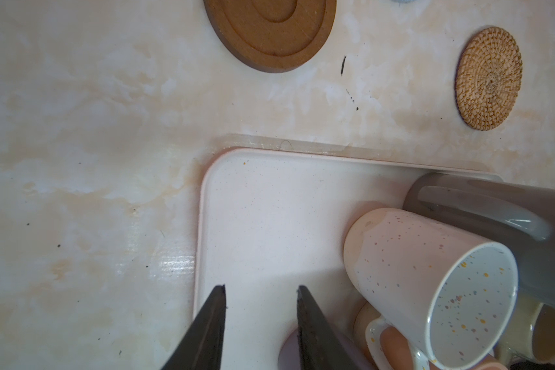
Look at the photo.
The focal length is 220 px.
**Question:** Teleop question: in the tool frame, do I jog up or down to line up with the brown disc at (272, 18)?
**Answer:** It's up in the gripper's frame.

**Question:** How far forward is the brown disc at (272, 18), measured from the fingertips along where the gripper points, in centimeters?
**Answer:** 14.6 cm.

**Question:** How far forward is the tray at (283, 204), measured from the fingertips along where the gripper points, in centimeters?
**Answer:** 10.5 cm.

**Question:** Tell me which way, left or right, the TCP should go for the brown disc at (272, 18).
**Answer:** That's right.

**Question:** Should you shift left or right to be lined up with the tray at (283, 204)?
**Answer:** Easy: right.

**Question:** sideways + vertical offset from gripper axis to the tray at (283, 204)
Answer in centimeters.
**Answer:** Move the gripper 2.3 cm to the right and 2.8 cm down.

